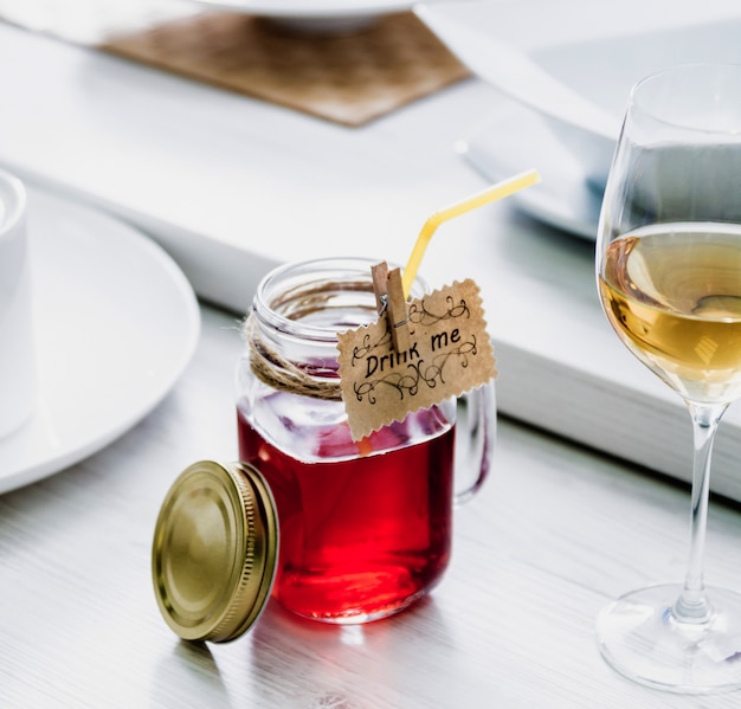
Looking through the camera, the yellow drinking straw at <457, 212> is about 76.3 cm away.
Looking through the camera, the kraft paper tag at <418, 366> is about 75.6 cm away.
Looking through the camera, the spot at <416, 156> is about 112.9 cm away.
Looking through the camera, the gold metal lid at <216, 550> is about 76.5 cm away.
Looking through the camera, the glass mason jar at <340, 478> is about 76.7 cm away.
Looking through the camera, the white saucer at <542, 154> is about 103.8 cm away.
